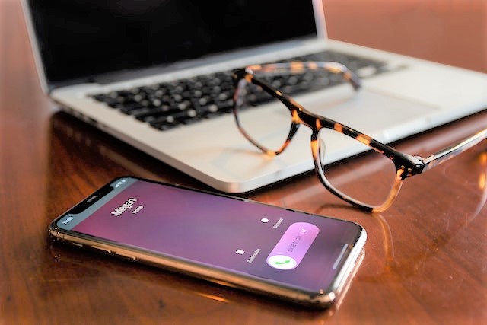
- I'd like the real length of the laptop trackpad, please. (Unit: cm) Round it. Reply in plain English.
- It's 9 cm long.
- Do you think the laptop trackpad or the smartphone located at (218, 240) is closer to the camera? Reply in plain English.
- The smartphone is closer.
- depth of the laptop keyboard
(Unit: cm) Round it. Reply in plain English.
- I'd say 62 cm.
